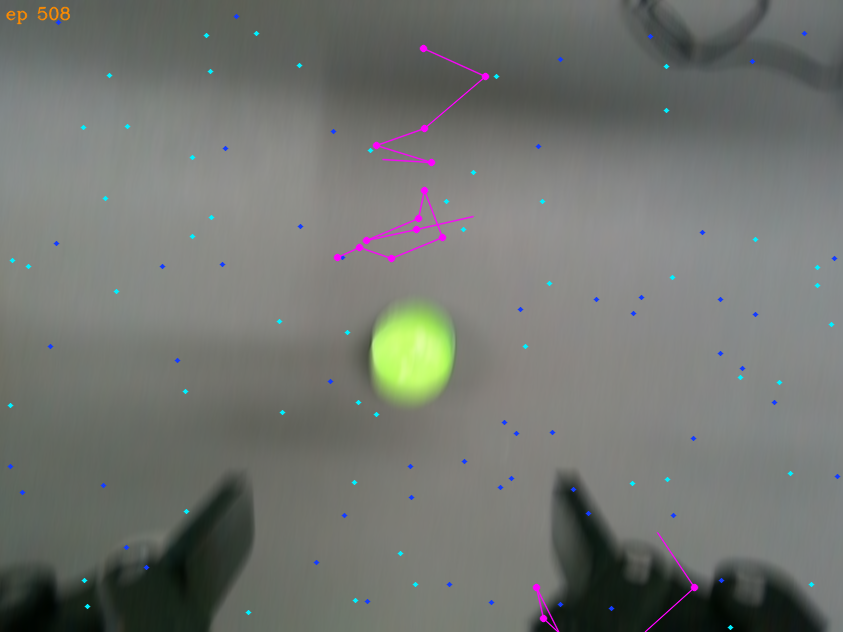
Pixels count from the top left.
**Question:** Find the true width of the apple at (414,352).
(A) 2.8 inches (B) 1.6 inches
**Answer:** A

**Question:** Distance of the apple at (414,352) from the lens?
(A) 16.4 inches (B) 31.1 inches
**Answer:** A

